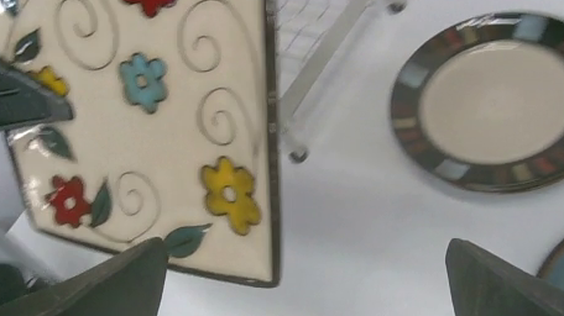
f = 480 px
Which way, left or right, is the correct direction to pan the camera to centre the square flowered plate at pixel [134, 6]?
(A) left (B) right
A
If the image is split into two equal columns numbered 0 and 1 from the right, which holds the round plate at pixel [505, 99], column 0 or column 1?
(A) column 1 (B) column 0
B
